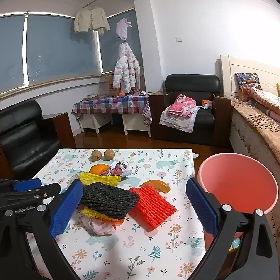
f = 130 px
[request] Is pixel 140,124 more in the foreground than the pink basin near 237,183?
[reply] No
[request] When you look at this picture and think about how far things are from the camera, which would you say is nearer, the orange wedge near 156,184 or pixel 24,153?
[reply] The orange wedge near 156,184
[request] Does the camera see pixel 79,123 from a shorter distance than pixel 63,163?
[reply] No
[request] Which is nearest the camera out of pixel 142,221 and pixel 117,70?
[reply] Pixel 142,221
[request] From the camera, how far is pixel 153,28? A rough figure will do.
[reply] Roughly 60 inches
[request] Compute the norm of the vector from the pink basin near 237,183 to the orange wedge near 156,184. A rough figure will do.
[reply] Roughly 11 inches
